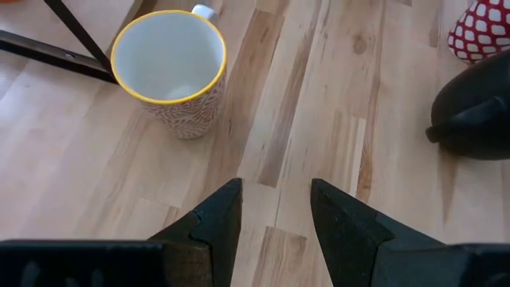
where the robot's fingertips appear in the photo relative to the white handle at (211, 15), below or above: below
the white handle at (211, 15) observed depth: 22.4 cm
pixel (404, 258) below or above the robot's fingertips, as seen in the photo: below
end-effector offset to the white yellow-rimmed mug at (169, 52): left 9.3 cm / up 5.5 cm / forward 15.8 cm
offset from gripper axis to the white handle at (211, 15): left 5.0 cm / up 8.6 cm
